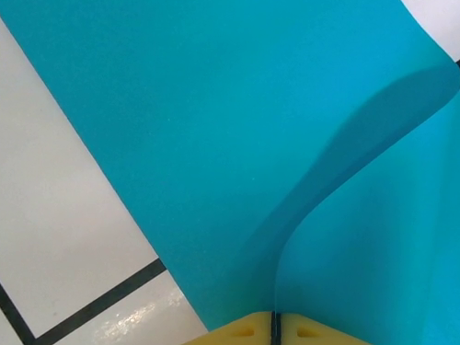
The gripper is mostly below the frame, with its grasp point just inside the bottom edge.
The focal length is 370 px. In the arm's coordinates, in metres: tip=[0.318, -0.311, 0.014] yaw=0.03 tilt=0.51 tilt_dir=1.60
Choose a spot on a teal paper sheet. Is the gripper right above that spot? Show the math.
Teal paper sheet: at (282, 131)
Spot straight below the gripper: (276, 323)
Error right in the image: about 0.002 m
Error up in the image: about 0.053 m
Image right, in the arm's axes = (cos(yaw), sin(yaw)) = (cos(0.03), sin(0.03)) = (1.000, 0.030)
Image up, in the arm's axes = (-sin(yaw), cos(yaw)) = (-0.030, 1.000)
Move = error right * image right + error up * image up = 0.002 * (1.000, 0.030) + 0.053 * (-0.030, 1.000) = (0.000, 0.053) m
New position = tip + move = (0.318, -0.311) + (0.000, 0.053) = (0.318, -0.258) m
Distance to move = sqrt(0.000^2 + 0.053^2) = 0.053 m
Lined up (within 0.02 m)? 0.053 >= 0.02, so no
